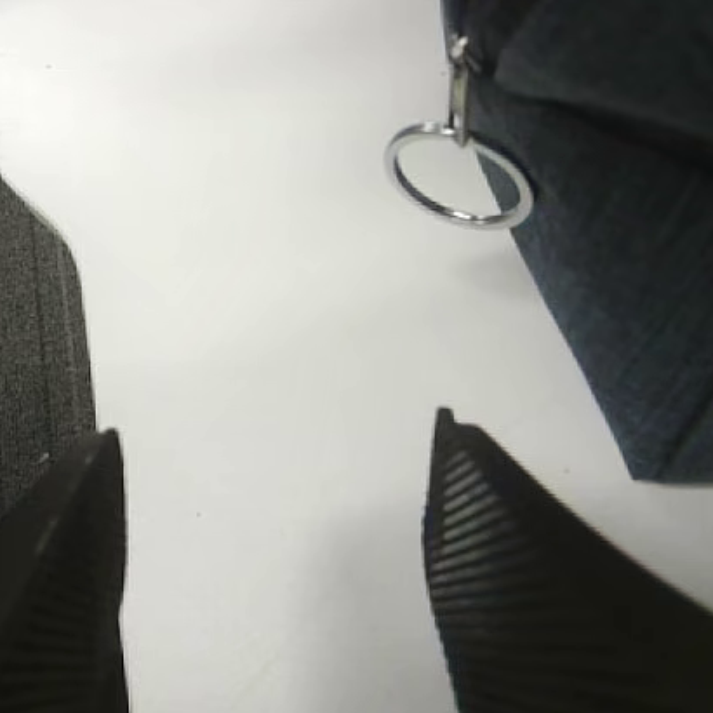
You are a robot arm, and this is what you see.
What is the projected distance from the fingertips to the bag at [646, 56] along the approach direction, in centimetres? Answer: 1.4 cm
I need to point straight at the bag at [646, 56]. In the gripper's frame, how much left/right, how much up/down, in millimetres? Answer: right by 49 mm, up by 55 mm
